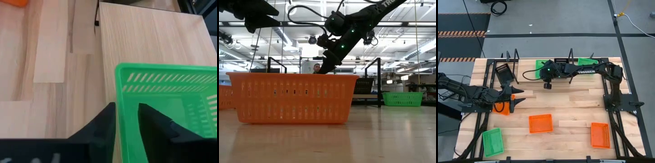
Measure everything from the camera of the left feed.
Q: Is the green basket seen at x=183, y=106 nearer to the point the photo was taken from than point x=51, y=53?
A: Yes.
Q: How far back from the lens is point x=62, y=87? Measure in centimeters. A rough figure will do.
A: 22cm.
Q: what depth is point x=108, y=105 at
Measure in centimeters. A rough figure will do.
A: 10cm.
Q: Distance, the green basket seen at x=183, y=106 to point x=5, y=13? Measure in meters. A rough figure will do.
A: 0.31m.
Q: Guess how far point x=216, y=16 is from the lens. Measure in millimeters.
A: 1668mm.
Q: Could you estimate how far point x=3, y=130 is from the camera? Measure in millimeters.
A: 183mm.
